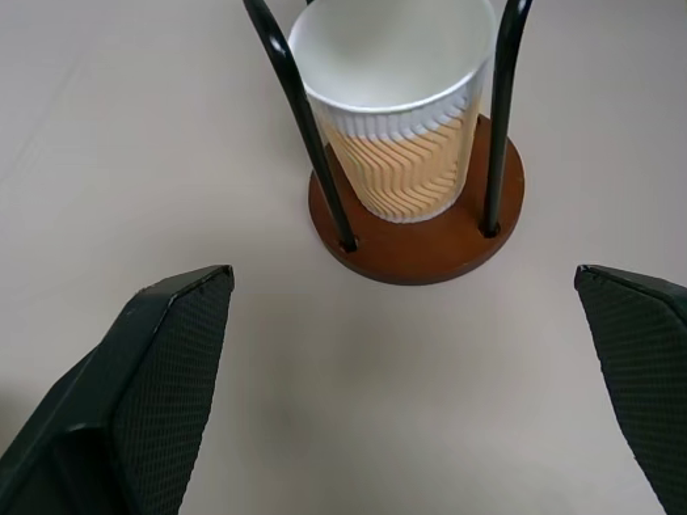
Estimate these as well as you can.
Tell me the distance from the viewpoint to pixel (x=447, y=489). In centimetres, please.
19.7 centimetres
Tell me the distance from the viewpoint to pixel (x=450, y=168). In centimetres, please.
21.0 centimetres
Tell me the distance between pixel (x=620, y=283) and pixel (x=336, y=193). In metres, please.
0.136 metres
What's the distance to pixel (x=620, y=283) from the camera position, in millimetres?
88 millimetres
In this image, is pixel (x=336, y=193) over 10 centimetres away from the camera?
Yep
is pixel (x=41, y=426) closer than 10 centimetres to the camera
Yep
